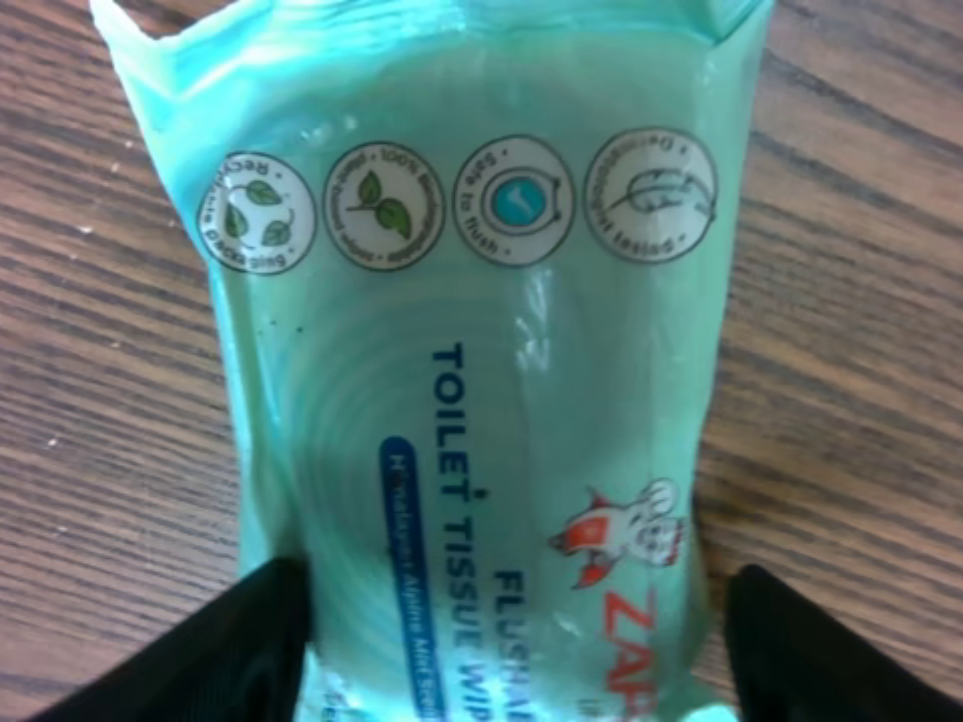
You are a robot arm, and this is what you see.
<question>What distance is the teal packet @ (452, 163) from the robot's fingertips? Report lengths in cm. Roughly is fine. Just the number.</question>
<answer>6</answer>
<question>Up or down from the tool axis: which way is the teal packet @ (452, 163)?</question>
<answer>up</answer>
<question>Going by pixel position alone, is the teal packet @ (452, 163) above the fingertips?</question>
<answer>yes</answer>
